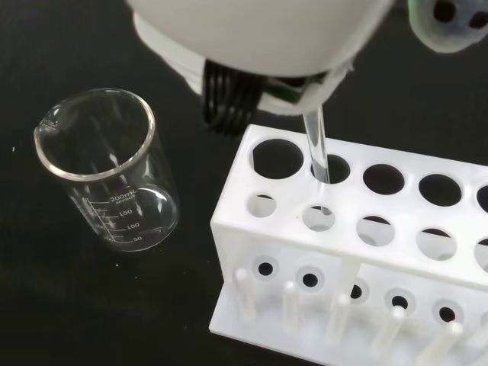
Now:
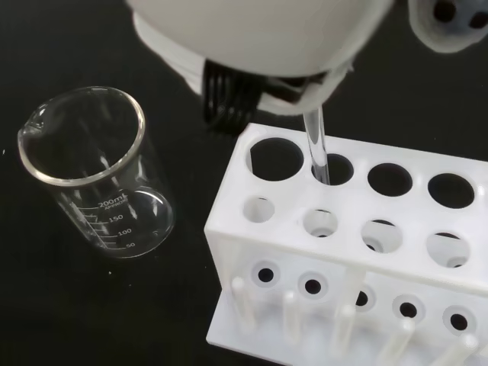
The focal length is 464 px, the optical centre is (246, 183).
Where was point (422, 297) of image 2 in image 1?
[412, 291]
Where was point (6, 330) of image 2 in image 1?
[18, 318]
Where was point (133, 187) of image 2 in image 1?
[139, 185]
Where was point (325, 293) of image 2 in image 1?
[321, 286]
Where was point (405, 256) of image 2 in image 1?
[396, 249]
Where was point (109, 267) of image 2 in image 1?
[117, 259]
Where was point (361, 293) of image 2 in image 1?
[356, 286]
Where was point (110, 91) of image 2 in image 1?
[123, 93]
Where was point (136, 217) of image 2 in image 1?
[141, 214]
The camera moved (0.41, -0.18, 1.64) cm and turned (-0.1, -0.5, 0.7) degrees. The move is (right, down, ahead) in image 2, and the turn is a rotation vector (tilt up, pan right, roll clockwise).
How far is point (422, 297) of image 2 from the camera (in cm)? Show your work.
In image 1: (412, 291)
Lens distortion: small
With the camera's turn undone = (412, 291) rotated by (0.1, 0.5, -0.7) degrees = (418, 288)
Parallax in y = 288 - 297 = -9 px, too small to triangulate
Depth ≈ 28.6 cm
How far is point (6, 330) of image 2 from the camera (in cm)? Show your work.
In image 1: (18, 318)
Lens distortion: small
With the camera's turn undone = (18, 318) rotated by (0.1, 0.5, -0.7) degrees = (25, 319)
Parallax in x = 25 - 6 = 19 px
Pixels from centre = 25 - 246 = -221 px
Depth = (focal length · move right - pixels from centre · move ahead) / parallax = (464 · 0.41 - (-221) · 1.64) / 19 = (190.24 - (-362.44)) / 19 = 552.68 / 19 = 29.1 cm
